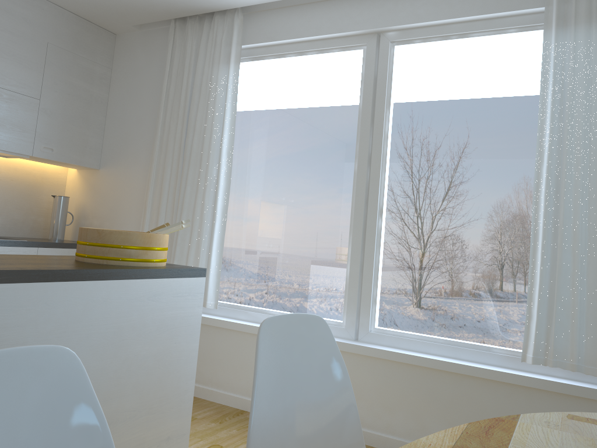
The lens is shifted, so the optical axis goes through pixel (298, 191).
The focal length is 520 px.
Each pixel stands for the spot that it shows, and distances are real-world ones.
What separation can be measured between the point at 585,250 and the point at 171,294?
1916mm

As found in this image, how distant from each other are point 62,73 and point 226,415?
108 inches

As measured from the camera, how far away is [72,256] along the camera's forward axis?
92.8 inches

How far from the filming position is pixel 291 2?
11.6 ft

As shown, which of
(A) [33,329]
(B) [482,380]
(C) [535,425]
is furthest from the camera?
(B) [482,380]

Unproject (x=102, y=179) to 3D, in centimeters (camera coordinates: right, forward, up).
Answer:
(-160, 421, 10)

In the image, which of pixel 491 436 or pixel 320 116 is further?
pixel 320 116

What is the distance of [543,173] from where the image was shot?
262 cm

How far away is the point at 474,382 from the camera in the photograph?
270 centimetres

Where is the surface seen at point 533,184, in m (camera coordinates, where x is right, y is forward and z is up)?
(1.21, 2.66, 0.04)

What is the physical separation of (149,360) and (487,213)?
1.91 meters

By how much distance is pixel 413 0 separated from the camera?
3.12m

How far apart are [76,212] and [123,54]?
137cm

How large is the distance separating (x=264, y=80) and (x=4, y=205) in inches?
87.0

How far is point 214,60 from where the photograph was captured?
370 centimetres

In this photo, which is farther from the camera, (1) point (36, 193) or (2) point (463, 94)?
(1) point (36, 193)

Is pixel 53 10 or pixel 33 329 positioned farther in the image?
pixel 53 10

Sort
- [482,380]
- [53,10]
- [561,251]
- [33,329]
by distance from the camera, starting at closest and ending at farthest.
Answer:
[33,329] < [561,251] < [482,380] < [53,10]

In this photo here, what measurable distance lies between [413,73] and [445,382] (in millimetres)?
1797

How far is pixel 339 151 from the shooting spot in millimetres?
3334

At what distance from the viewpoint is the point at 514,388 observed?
260cm

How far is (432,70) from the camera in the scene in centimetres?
311

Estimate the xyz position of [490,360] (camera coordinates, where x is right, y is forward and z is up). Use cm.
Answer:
(102, 273, -89)
